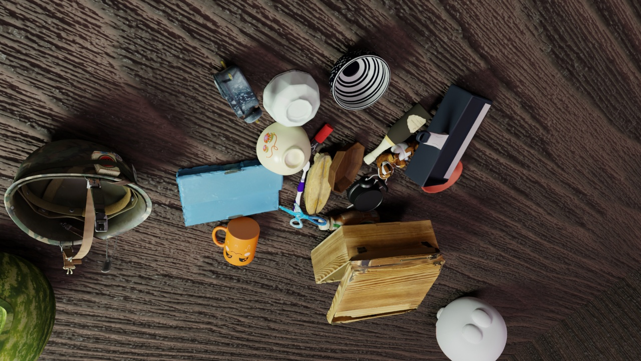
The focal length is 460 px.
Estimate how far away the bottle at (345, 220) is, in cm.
122.8
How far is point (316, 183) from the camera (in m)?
1.079
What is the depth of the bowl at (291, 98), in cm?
91.0
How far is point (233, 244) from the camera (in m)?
1.087
